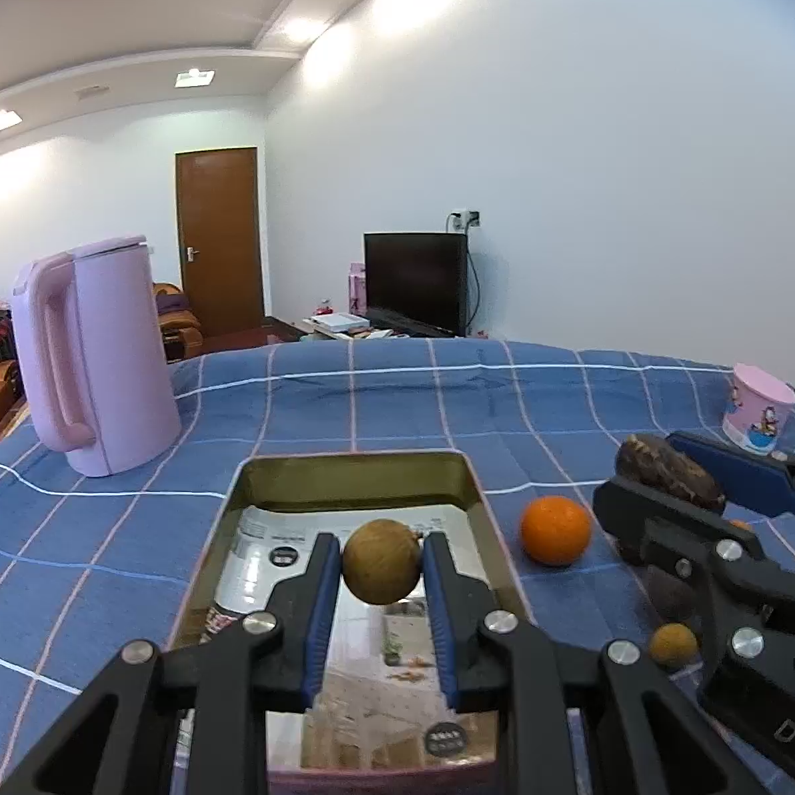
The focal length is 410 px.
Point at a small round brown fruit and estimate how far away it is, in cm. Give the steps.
Location: (383, 556)
Edges: (381, 519), (381, 605)
Apparent size = 605 − 519 = 86 px
Actual size ≈ 2.6 cm
Depth = focal length × actual size / apparent size = 410 × 2.6 / 86 = 12.4 cm
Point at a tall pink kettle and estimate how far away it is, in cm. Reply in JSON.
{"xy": [86, 324], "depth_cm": 26.5}
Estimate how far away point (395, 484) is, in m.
0.278
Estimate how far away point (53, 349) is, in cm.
25.7
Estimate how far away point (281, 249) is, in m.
3.535
